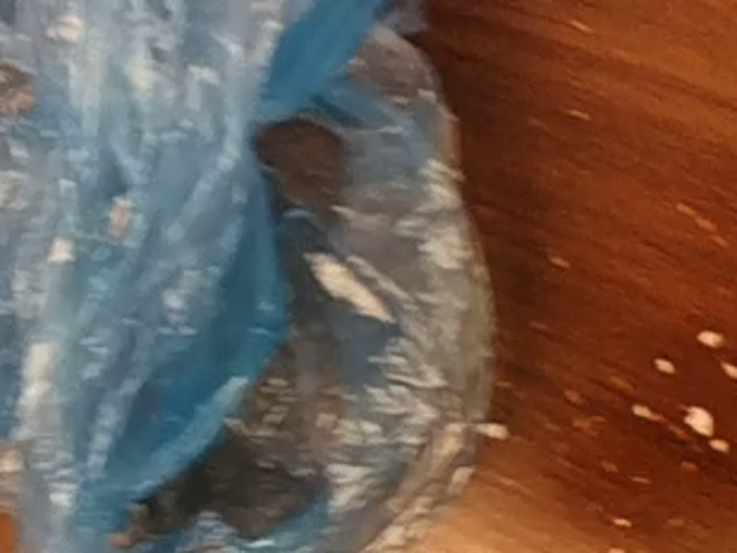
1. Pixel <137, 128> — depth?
It's about 0.093 m away.
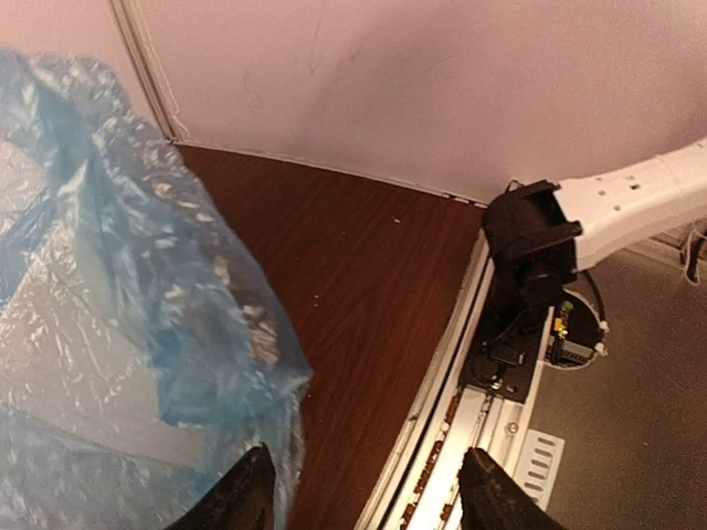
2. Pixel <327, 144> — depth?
It's about 0.597 m away.
